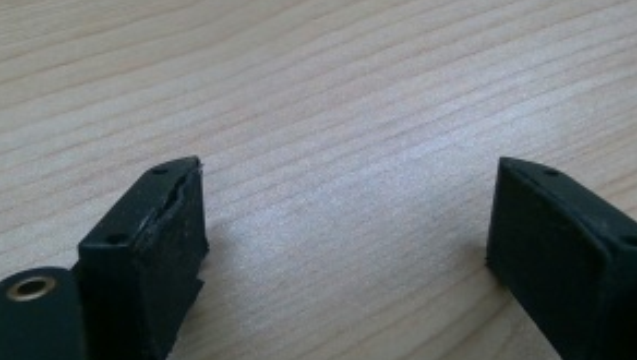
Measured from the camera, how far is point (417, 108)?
0.128 metres

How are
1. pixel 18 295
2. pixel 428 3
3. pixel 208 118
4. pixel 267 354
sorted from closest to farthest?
pixel 18 295
pixel 267 354
pixel 208 118
pixel 428 3

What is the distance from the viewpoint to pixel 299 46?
13.7 cm

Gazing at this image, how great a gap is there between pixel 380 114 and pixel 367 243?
0.036 metres

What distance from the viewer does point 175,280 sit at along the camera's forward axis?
0.252ft

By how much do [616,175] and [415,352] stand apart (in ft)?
0.225

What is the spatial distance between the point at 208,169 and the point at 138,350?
5.8cm

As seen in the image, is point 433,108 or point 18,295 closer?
point 18,295

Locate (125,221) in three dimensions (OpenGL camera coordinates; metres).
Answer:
(-0.028, -0.006, -0.068)

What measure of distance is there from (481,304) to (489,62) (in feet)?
0.229

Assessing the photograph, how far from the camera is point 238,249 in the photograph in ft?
0.355

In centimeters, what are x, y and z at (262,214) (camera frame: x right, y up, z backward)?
(-1.3, -0.8, -11.2)

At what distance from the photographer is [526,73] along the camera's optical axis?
0.442 ft

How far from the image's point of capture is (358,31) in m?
0.140

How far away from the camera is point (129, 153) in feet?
0.391

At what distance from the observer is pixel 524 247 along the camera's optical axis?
0.083 m

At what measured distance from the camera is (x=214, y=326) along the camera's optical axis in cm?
10.1

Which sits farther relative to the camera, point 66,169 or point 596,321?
point 66,169

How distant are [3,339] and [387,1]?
0.132 m

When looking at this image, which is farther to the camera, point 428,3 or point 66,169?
point 428,3

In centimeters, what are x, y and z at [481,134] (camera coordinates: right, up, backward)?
(4.2, 1.2, -12.5)

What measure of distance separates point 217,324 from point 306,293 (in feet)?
0.066

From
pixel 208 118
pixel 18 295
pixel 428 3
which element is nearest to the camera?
pixel 18 295
